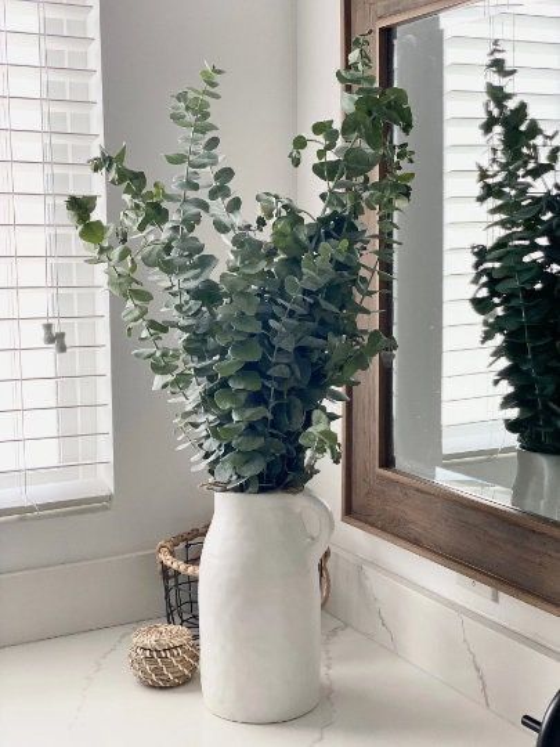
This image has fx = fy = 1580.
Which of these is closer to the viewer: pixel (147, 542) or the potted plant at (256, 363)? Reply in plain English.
Between pixel (147, 542) and the potted plant at (256, 363), the lens is nearest to the potted plant at (256, 363).
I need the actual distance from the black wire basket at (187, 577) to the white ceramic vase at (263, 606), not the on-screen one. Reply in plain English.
The distance separating the black wire basket at (187, 577) and the white ceramic vase at (263, 606) is roughly 0.41 meters.
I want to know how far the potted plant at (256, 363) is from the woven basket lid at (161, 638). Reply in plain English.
The distance from the potted plant at (256, 363) to the woven basket lid at (161, 638) is 0.44 meters.
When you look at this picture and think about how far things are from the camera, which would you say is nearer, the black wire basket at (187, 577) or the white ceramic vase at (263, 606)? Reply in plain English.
Between the black wire basket at (187, 577) and the white ceramic vase at (263, 606), the one that comes first in depth is the white ceramic vase.
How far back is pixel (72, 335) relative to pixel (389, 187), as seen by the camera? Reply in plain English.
The difference in camera distance, pixel (72, 335) minus pixel (389, 187), is 0.40 meters.
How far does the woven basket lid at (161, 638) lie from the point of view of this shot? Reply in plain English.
The depth at the woven basket lid at (161, 638) is 2.14 meters.
